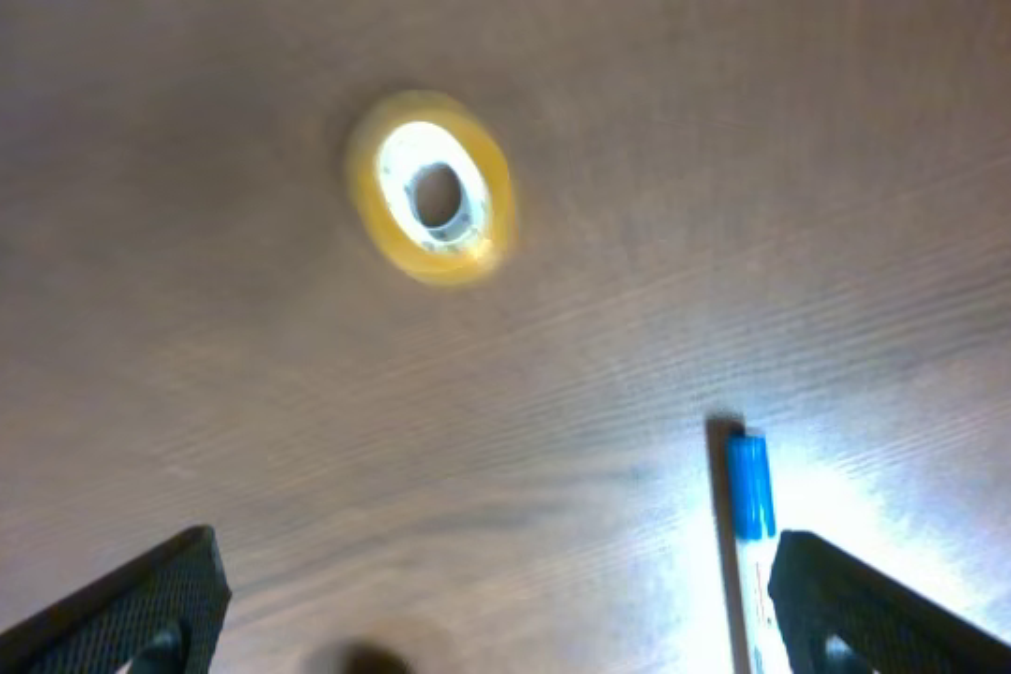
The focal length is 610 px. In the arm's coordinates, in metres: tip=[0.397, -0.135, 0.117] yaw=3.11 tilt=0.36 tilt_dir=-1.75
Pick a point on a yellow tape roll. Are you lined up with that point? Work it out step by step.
Yellow tape roll: at (418, 137)
Going straight down, the gripper lands at: (483, 404)
Offset right in the picture ≈ -0.022 m
Offset up in the picture ≈ 0.091 m
Picture right, in the arm's axes = (cos(yaw), sin(yaw)) = (cos(3.11), sin(3.11)) = (-1.000, 0.032)
Picture up, in the arm's axes = (-sin(yaw), cos(yaw)) = (-0.032, -1.000)
Move = offset right · picture right + offset up · picture up = -0.022 · (-1.000, 0.032) + 0.091 · (-0.032, -1.000) = (0.019, -0.092) m
Goal = tip + move = (0.397, -0.135) + (0.019, -0.092) = (0.416, -0.227) m
Length of the move = √(0.019² + (-0.092)²) = 0.094 m
Lined up (within 0.02 m)? 0.094 ≥ 0.02, so no
